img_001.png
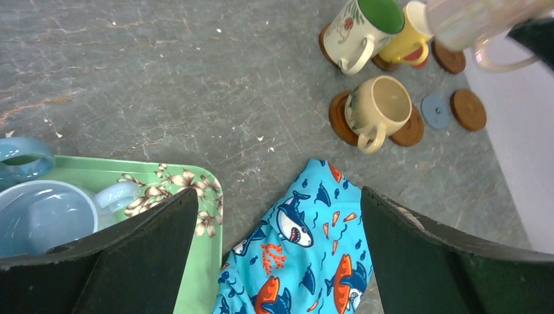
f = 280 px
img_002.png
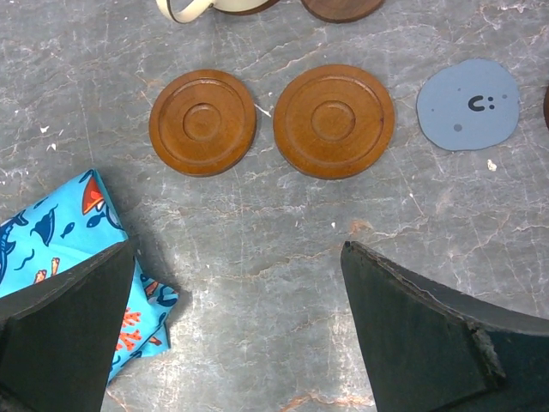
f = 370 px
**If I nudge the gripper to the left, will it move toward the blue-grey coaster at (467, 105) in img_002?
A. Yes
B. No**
B. No

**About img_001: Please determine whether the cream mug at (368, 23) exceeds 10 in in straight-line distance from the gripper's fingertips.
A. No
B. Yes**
B. Yes

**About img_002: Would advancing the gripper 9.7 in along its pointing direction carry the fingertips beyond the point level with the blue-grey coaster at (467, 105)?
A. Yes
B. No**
A. Yes

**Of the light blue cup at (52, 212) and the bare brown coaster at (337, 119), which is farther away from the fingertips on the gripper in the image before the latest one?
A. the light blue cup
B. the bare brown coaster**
B. the bare brown coaster

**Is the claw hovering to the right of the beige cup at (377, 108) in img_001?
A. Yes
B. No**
B. No

